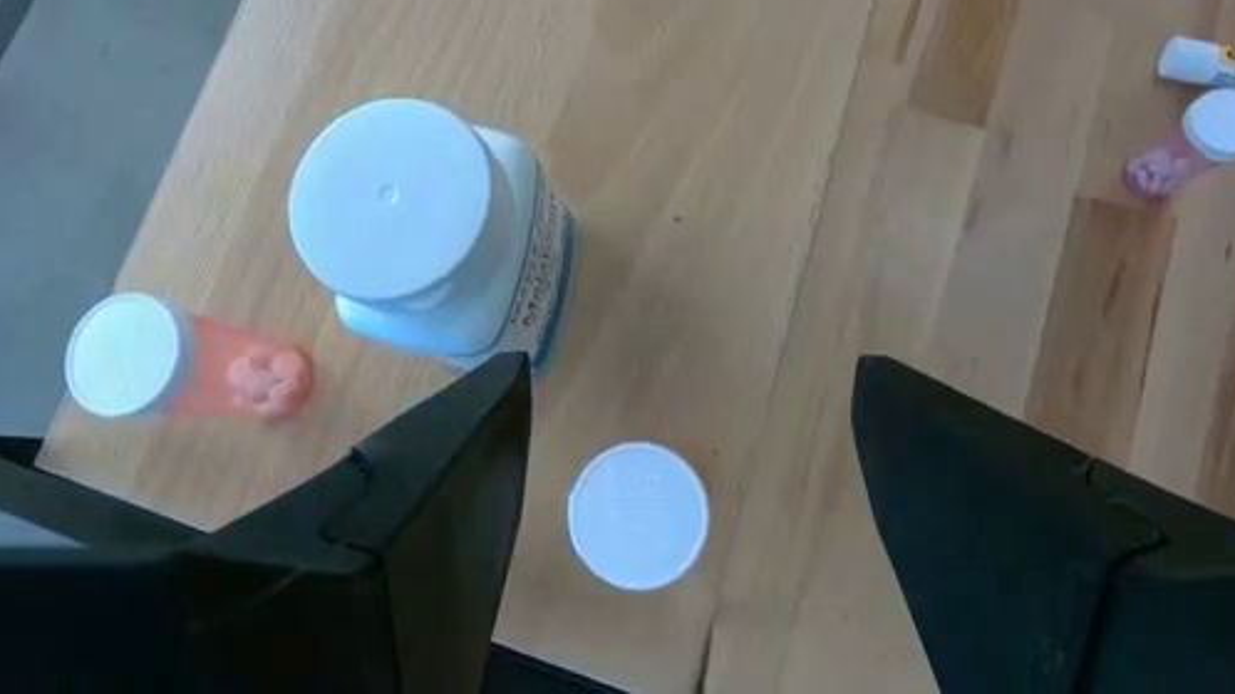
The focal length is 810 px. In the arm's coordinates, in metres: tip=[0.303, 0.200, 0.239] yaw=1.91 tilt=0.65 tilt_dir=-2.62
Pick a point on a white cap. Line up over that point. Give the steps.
White cap: at (638, 496)
Going straight down, the gripper lands at: (730, 440)
Offset right in the picture ≈ -0.015 m
Offset up in the picture ≈ -0.014 m
Picture right, in the arm's axes = (cos(yaw), sin(yaw)) = (cos(1.91), sin(1.91)) = (-0.333, 0.943)
Picture up, in the arm's axes = (-sin(yaw), cos(yaw)) = (-0.943, -0.333)
Move = offset right × picture right + offset up × picture up = -0.015 × (-0.333, 0.943) + (-0.014) × (-0.943, -0.333) = (0.018, -0.009) m
Target = tip + move = (0.303, 0.200) + (0.018, -0.009) = (0.321, 0.191) m
Distance to move = √(0.018² + (-0.009)²) = 0.02012 m
Already lined up (within 0.02 m)? 0.02012 ≥ 0.02, so no
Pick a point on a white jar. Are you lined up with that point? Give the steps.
White jar: at (427, 219)
Going straight down, the gripper lands at: (730, 440)
Offset right in the picture ≈ -0.051 m
Offset up in the picture ≈ 0.034 m
Picture right, in the arm's axes = (cos(yaw), sin(yaw)) = (cos(1.91), sin(1.91)) = (-0.333, 0.943)
Picture up, in the arm's axes = (-sin(yaw), cos(yaw)) = (-0.943, -0.333)
Move = offset right × picture right + offset up × picture up = -0.051 × (-0.333, 0.943) + 0.034 × (-0.943, -0.333) = (-0.015, -0.059) m
Target = tip + move = (0.303, 0.200) + (-0.015, -0.059) = (0.288, 0.141) m
Distance to move = √((-0.015)² + (-0.059)²) = 0.061 m
Lined up (within 0.02 m)? 0.061 ≥ 0.02, so no
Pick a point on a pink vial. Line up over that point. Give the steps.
Pink vial: at (1221, 132)
Going straight down, the gripper lands at: (730, 440)
Offset right in the picture ≈ 0.186 m
Offset up in the picture ≈ 0.115 m
Picture right, in the arm's axes = (cos(yaw), sin(yaw)) = (cos(1.91), sin(1.91)) = (-0.333, 0.943)
Picture up, in the arm's axes = (-sin(yaw), cos(yaw)) = (-0.943, -0.333)
Move = offset right × picture right + offset up × picture up = 0.186 × (-0.333, 0.943) + 0.115 × (-0.943, -0.333) = (-0.170, 0.137) m
Target = tip + move = (0.303, 0.200) + (-0.170, 0.137) = (0.133, 0.337) m
Distance to move = √((-0.170)² + 0.137²) = 0.218 m
Already lined up (within 0.02 m)? 0.218 ≥ 0.02, so no
